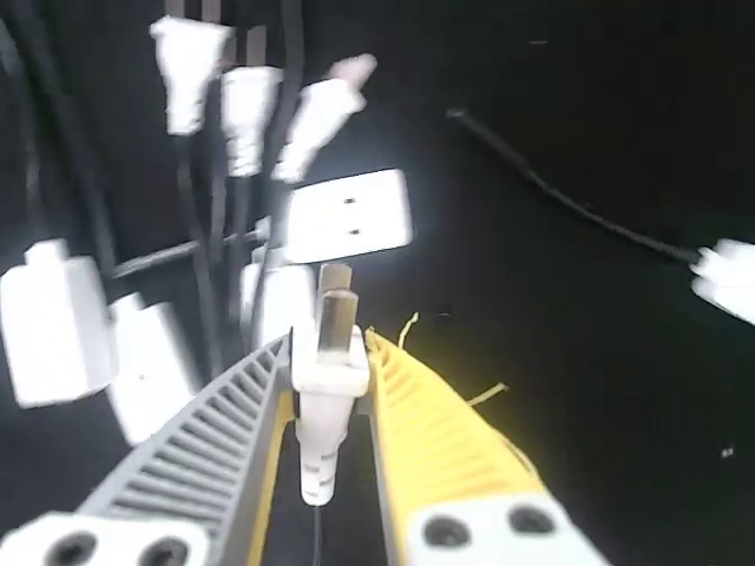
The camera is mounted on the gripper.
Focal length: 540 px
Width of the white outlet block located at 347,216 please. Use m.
0.031 meters or so.
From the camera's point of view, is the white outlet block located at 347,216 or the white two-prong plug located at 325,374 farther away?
Looks like the white outlet block.
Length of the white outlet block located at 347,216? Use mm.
around 52 millimeters
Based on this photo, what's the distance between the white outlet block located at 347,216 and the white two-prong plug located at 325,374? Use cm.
I get 10.7 centimeters.
